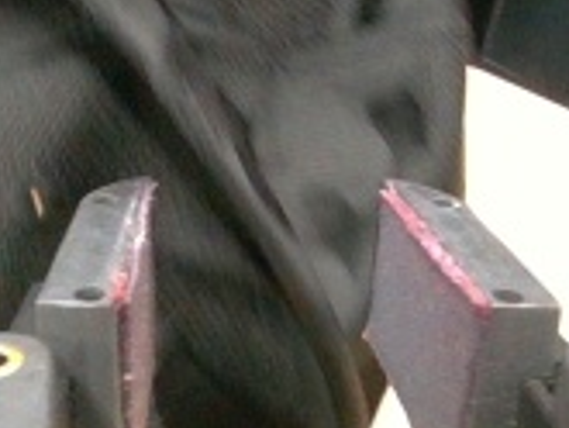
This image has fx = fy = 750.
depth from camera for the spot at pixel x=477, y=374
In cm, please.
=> approx. 7.9 centimeters
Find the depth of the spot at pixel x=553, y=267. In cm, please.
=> approx. 40.6 centimeters
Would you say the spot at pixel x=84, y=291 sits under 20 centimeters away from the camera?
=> yes
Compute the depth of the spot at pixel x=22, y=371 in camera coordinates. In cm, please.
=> approx. 6.7 centimeters
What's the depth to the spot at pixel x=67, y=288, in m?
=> approx. 0.074 meters
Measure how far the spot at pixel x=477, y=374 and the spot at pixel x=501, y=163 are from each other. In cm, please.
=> approx. 42.1 centimeters
